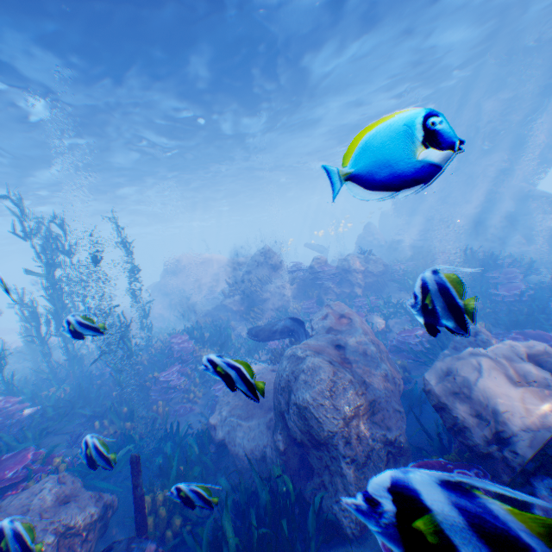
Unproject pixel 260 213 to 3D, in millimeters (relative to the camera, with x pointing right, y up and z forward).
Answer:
(-3322, 13764, 60750)

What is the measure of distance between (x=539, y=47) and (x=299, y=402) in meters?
21.0

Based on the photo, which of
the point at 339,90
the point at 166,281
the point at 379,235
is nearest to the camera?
the point at 339,90

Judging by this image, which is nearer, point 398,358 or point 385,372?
point 385,372

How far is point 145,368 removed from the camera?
36.5 feet

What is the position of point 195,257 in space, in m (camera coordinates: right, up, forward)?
(-7.21, 1.66, 24.67)

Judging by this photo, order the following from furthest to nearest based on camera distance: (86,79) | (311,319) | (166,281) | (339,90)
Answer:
1. (166,281)
2. (339,90)
3. (86,79)
4. (311,319)

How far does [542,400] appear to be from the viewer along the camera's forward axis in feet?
12.5

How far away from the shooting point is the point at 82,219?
3450 centimetres

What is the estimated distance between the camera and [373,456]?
474cm

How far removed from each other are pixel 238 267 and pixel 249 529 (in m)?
20.6

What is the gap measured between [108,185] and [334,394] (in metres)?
27.0

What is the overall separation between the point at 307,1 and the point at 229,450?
1448 cm

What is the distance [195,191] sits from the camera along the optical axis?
3183 cm

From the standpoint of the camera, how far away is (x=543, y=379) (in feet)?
13.7

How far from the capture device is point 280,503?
449cm

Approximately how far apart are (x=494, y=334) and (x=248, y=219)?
6143 centimetres

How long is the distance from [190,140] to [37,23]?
10298mm

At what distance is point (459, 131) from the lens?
20172 millimetres

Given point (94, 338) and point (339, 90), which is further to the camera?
point (339, 90)

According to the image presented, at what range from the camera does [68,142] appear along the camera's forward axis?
1602cm

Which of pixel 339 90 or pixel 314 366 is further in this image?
pixel 339 90

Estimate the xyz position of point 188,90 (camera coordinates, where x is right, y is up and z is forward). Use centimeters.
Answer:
(-426, 904, 1343)
